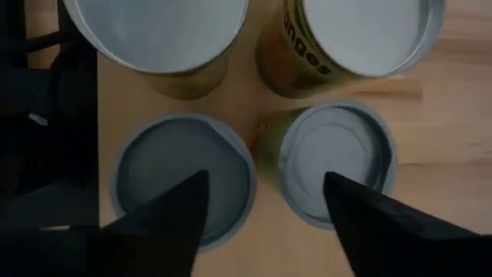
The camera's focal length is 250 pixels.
Question: Compute the x-y correction (end-effector frame, no approach) needed to point the gripper at the dull grey lid at pixel x=337, y=141.
Answer: I'd say 1.4 inches to the right and 0.4 inches up.

Question: How much left-right adjustment before the fingers are lined up with the can at pixel x=327, y=46?
Answer: Roughly 0.9 inches to the right for the can at pixel x=327, y=46.

Question: How far away along the pointing direction is the can at pixel x=327, y=46 from the gripper fingertips?
Answer: 0.6 inches ahead.

Question: find the forward offset of the dull grey lid at pixel x=337, y=141 from the fingertips along the gripper's pointing direction
Answer: That'd be 1.0 inches.

